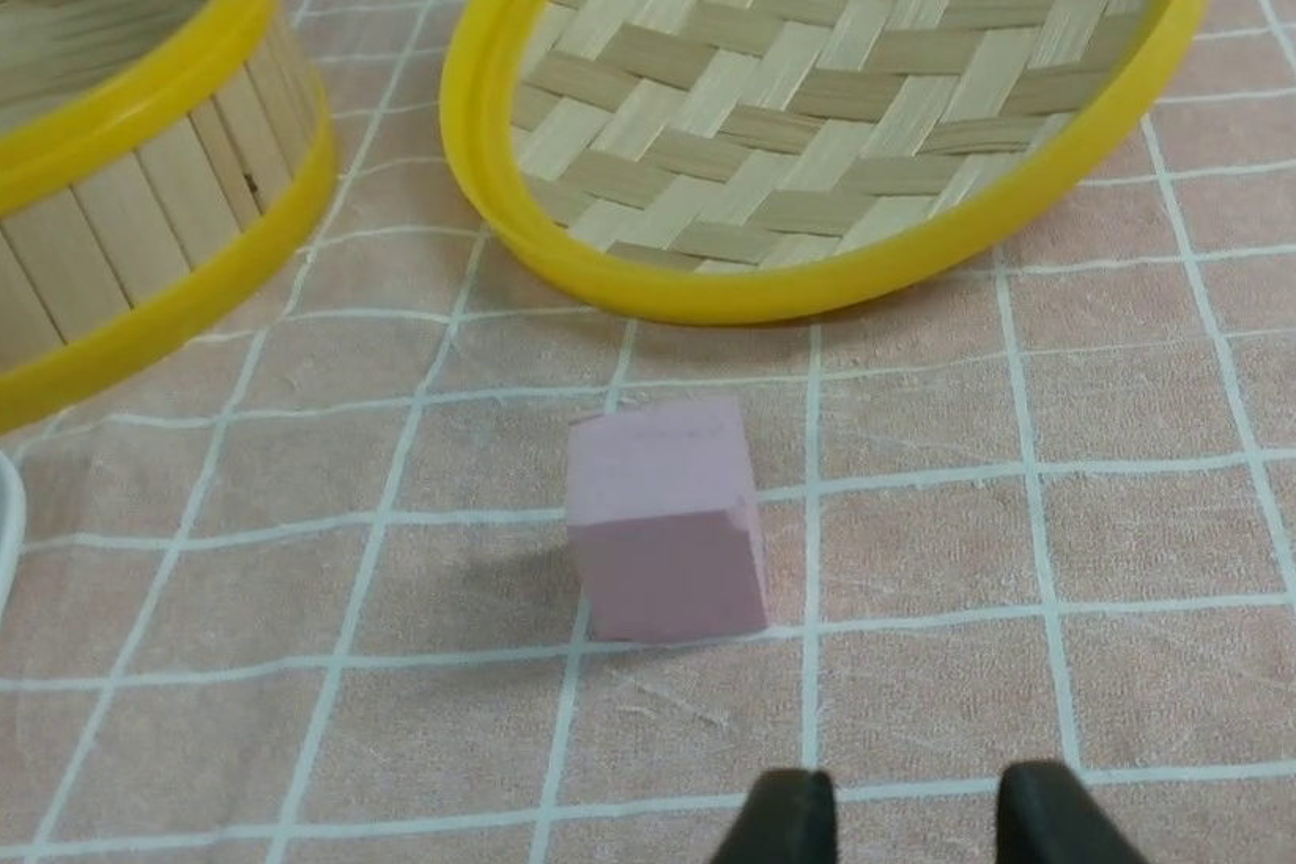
<question>Let me know whether the pink cube located at (668, 516) exceeds 6.9 centimetres in width.</question>
<answer>no</answer>
